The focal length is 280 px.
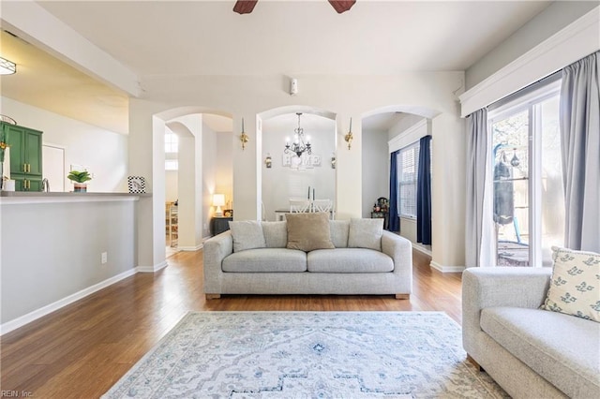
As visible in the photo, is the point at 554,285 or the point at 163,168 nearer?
the point at 554,285

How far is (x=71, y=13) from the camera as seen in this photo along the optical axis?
2.64 meters

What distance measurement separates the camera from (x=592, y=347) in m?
1.15

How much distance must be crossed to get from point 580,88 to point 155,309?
4096 millimetres

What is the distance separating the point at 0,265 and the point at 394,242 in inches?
137

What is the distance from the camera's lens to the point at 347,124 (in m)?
3.92

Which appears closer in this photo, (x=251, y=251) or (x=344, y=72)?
(x=251, y=251)

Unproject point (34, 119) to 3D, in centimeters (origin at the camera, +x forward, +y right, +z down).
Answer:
(562, -542, -163)

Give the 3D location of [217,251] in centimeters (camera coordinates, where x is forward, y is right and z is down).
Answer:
(288, -87, 54)

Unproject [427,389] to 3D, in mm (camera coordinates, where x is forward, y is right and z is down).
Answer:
(1545, 711, 1063)

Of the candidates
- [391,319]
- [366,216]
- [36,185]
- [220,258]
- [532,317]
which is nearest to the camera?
[532,317]

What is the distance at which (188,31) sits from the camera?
9.64 feet

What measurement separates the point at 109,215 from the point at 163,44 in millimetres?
2195

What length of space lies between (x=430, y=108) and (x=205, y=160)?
4.87m

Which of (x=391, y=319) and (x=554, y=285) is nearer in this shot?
(x=554, y=285)

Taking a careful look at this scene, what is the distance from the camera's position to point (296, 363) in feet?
5.82

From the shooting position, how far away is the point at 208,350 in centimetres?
194

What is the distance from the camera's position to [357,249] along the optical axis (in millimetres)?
3146

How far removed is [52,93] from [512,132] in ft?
23.0

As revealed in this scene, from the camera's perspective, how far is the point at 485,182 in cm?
343

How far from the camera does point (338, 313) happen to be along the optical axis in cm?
252

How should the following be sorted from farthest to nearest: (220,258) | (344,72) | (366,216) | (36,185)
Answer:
1. (366,216)
2. (36,185)
3. (344,72)
4. (220,258)

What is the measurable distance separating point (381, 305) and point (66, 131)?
767 cm
